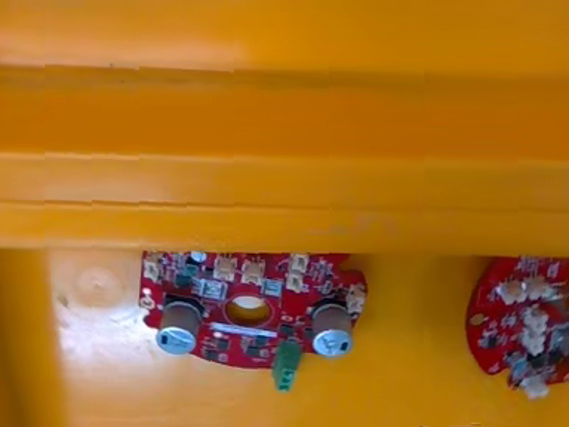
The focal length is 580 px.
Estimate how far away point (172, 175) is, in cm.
15.6
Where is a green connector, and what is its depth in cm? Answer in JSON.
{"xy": [283, 371], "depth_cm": 24.7}
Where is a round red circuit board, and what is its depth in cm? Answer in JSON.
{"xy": [289, 292], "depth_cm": 24.0}
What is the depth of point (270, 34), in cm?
20.4
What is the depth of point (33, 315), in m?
0.26
